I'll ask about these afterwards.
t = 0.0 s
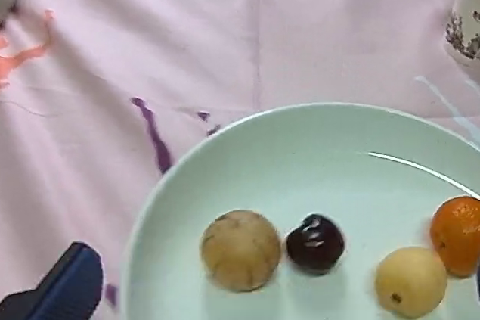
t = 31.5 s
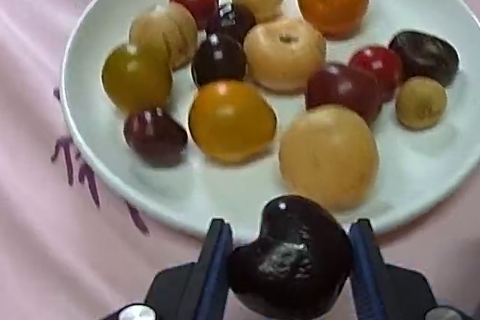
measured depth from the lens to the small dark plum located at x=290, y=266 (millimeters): 108
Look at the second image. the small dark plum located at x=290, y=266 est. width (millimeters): 26
